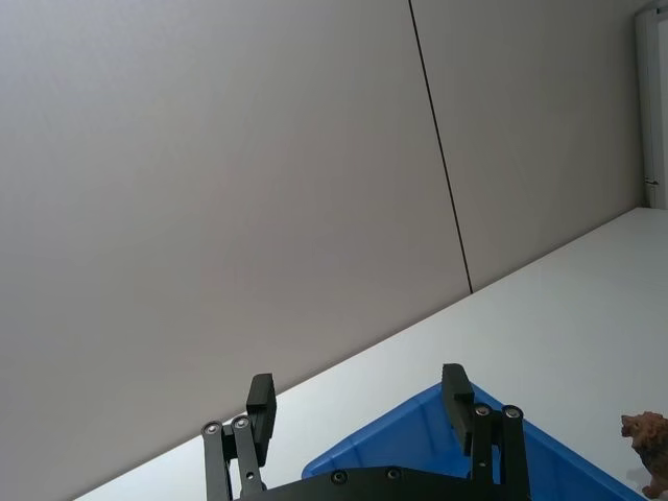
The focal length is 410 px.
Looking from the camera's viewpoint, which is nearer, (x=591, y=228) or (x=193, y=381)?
(x=193, y=381)

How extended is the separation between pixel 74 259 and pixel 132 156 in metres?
0.130

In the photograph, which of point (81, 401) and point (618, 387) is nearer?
point (618, 387)

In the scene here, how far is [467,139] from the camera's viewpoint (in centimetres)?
62.6

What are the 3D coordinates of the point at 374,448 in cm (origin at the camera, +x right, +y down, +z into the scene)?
(3.4, 17.8, 35.6)

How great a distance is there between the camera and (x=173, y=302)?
497mm

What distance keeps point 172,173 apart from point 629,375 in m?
0.545

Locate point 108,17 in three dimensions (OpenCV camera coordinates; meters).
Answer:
(-0.238, -0.238, 0.426)

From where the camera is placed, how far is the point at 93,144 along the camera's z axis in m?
0.437

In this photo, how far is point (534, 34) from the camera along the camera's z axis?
25.12 inches

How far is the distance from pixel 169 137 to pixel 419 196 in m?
0.349

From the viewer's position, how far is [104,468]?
49.6 cm

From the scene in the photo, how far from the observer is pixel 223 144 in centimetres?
49.1

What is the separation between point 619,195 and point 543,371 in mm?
496

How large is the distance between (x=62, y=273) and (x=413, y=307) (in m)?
0.470

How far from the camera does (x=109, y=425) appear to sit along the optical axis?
0.490 meters

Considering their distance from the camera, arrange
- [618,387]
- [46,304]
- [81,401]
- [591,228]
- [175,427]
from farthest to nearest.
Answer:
[591,228] → [175,427] → [81,401] → [46,304] → [618,387]

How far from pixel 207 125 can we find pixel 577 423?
19.73 inches

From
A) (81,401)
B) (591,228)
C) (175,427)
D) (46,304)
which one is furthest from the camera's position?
(591,228)

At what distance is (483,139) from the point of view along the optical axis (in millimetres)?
638

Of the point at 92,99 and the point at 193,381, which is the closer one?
the point at 92,99

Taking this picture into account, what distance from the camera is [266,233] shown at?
0.530m

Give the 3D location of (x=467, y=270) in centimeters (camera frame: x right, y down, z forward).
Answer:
(21.5, 4.4, 67.4)
